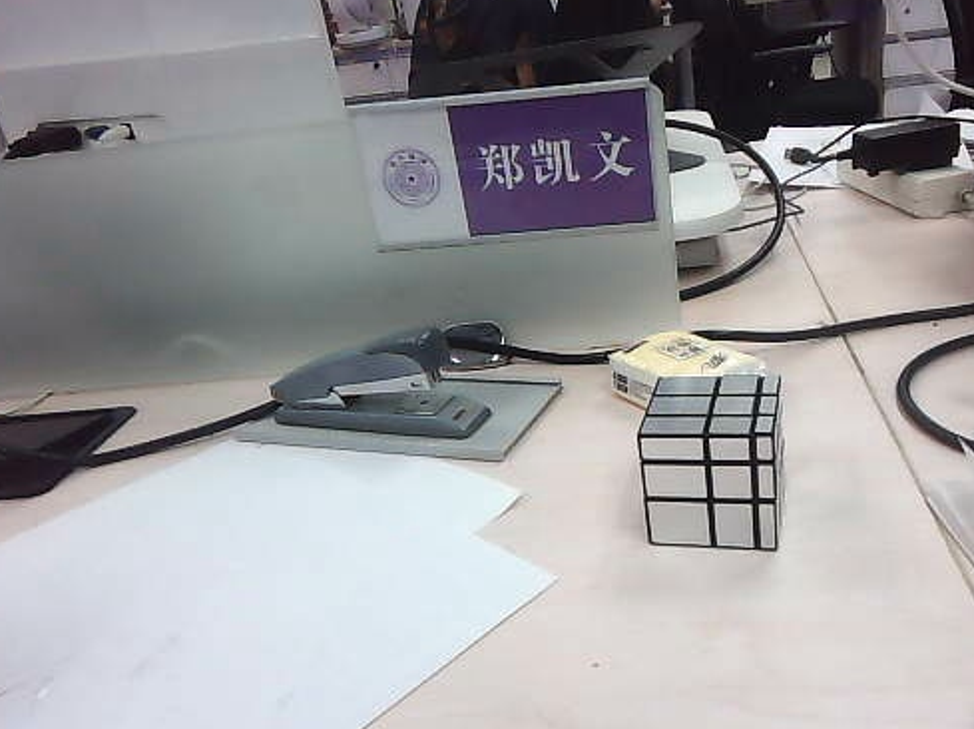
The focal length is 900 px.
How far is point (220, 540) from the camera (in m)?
0.455
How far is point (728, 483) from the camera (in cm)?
38.0
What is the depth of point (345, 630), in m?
0.379
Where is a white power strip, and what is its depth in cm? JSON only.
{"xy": [931, 194], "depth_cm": 78.1}
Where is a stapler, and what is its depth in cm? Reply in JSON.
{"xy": [377, 385], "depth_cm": 52.4}
